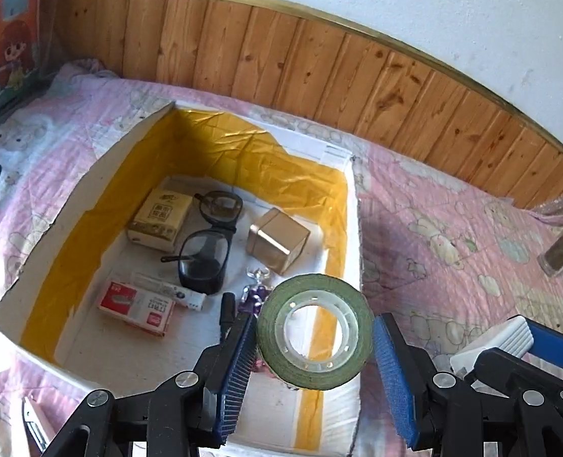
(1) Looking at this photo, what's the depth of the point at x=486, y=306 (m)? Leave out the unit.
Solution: 0.391
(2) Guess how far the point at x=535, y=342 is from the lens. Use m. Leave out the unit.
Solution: 0.125
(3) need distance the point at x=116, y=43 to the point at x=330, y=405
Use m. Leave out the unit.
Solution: 0.746
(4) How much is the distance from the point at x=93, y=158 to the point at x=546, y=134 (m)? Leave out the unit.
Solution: 0.932
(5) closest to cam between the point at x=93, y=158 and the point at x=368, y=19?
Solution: point at x=93, y=158
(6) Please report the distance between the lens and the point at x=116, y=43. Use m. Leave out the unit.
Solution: 0.530
